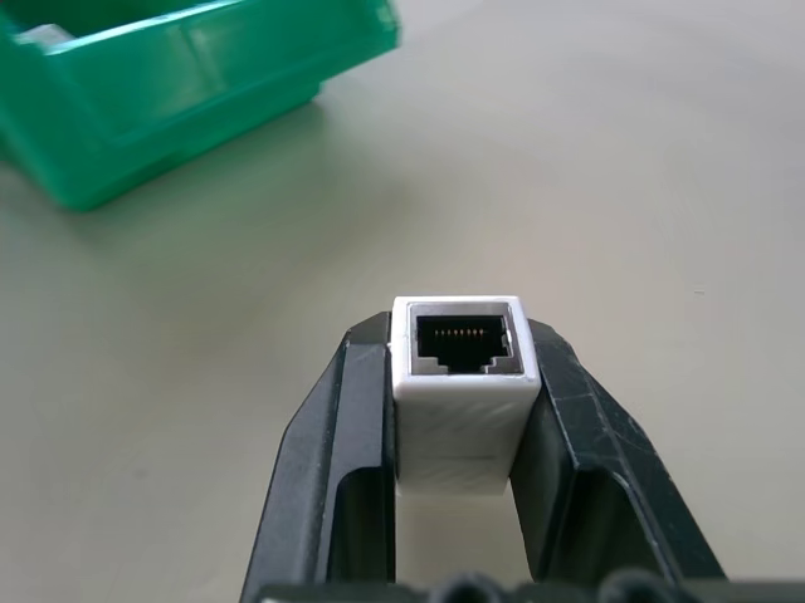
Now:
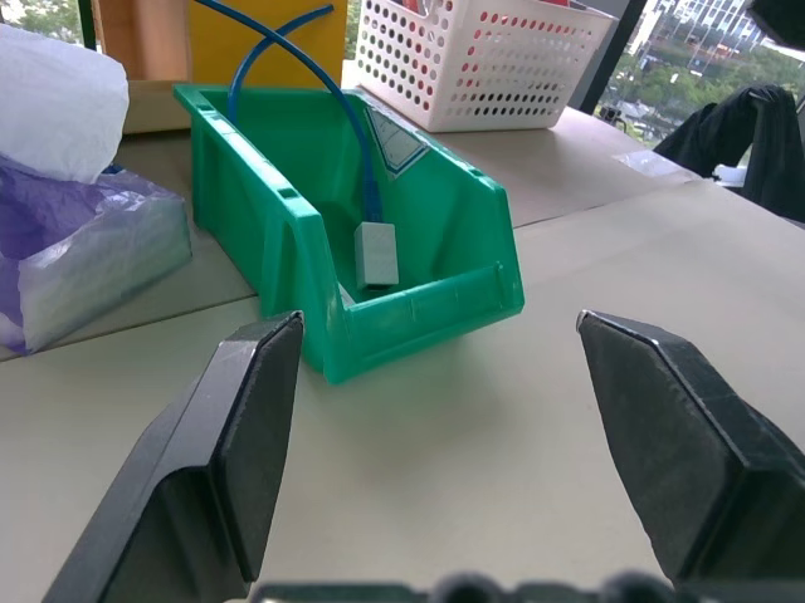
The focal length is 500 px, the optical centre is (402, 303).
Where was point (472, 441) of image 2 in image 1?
[365, 248]
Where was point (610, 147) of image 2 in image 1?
out of view
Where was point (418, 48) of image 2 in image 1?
out of view
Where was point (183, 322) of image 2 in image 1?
out of view
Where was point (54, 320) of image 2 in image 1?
out of view
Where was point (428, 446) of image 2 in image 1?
[293, 273]
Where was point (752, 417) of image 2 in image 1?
on the gripper
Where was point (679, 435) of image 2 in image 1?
on the gripper
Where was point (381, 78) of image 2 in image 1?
out of view
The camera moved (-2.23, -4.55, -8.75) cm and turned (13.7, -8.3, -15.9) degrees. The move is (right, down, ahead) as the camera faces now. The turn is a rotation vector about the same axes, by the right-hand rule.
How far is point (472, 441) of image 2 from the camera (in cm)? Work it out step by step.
Same point in image 1: (365, 248)
Lens distortion: small
With the camera's turn undone = (365, 248) rotated by (-13.7, 8.3, 15.9) degrees = (437, 369)
Disparity in y = 369 - 441 = -72 px
Pixels from centre = 369 - 303 = 66 px
Depth = (focal length * move down - pixels from centre * move ahead) / disparity = (500 * (-4.55) - 66 * (-8.75)) / (-72) = (-2275 - (-577.5)) / (-72) = -1697.5 / (-72) = 23.6 cm
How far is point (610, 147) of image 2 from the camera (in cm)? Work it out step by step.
Same point in image 1: out of view, so can't triangulate
Depth by eye ~ 64.2 cm
